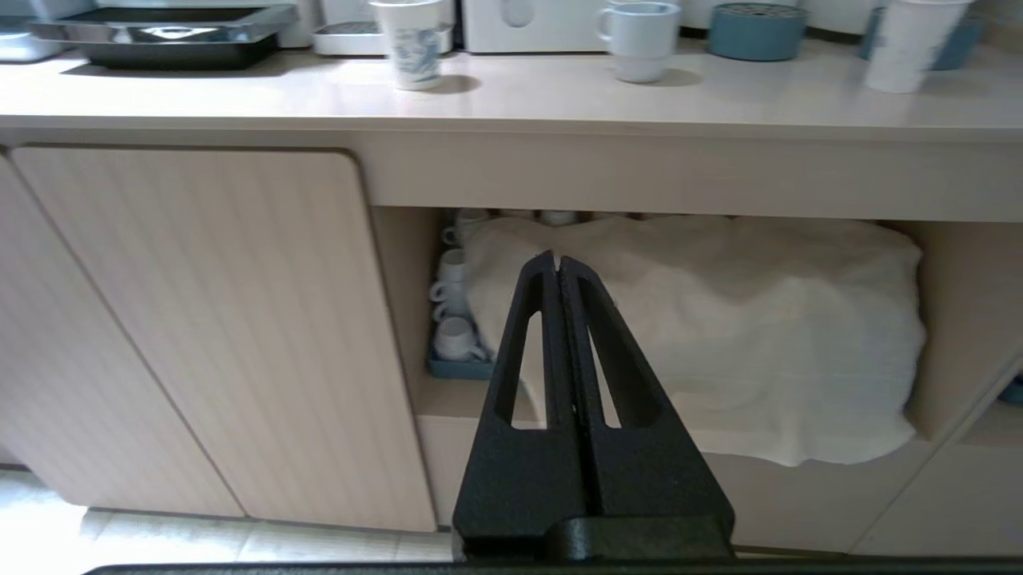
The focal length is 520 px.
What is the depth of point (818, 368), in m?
0.791
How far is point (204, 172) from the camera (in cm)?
58.6
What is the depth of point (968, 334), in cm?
73.5
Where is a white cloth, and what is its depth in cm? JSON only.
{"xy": [765, 302], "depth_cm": 77.5}
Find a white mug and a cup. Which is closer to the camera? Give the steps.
White mug: at (456, 344), depth ~ 88.9 cm
Cup: at (637, 25), depth ~ 56.9 cm
Comparison: 56.9 < 88.9
Answer: cup
